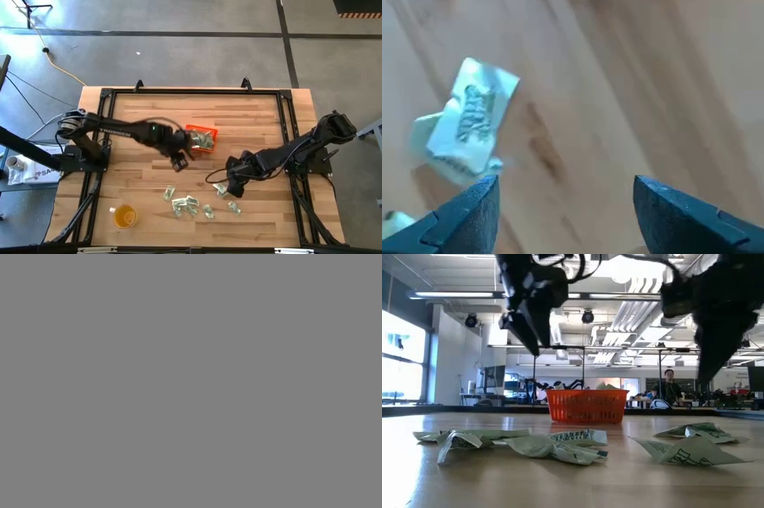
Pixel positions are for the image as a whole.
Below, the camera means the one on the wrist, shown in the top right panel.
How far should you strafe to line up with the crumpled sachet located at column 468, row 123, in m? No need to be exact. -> 0.05m left.
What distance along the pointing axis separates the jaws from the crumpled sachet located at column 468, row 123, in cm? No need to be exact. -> About 6cm.
